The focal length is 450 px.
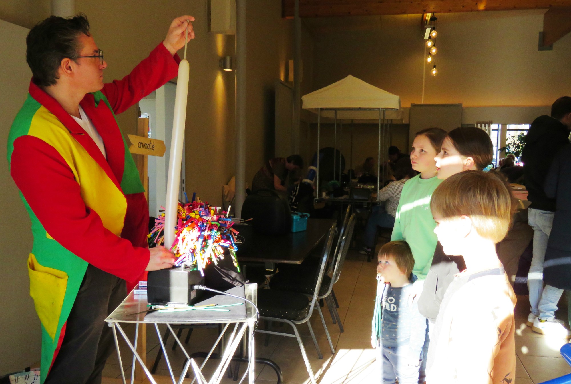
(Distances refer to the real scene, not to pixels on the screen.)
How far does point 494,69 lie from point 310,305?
11.0m

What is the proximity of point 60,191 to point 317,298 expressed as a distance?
1793 mm

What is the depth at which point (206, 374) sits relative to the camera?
265 cm

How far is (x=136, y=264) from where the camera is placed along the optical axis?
124 cm

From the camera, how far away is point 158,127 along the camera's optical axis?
493 centimetres

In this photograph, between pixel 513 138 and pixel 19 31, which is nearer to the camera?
pixel 19 31

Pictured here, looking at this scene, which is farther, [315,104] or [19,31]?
[315,104]

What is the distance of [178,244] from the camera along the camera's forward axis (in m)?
1.23

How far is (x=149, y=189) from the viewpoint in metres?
9.87

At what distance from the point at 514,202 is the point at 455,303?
41cm

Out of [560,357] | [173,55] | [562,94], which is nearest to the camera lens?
[173,55]

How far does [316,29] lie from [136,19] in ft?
28.4

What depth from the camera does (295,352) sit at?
2.99 metres

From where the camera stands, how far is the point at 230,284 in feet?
4.59

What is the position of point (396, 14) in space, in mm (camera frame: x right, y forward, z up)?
(2283, 9250, 3651)

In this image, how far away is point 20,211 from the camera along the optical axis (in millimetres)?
2562

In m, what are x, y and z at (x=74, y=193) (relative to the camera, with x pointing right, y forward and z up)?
(-0.57, 1.22, 0.00)

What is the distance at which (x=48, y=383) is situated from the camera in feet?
4.37

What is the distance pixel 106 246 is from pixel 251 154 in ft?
20.4

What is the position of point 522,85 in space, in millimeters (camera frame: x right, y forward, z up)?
(5984, 11344, 2698)

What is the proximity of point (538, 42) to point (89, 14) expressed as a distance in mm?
11342

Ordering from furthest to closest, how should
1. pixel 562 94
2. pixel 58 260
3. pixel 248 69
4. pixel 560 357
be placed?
1. pixel 562 94
2. pixel 248 69
3. pixel 560 357
4. pixel 58 260

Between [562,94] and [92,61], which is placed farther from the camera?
[562,94]
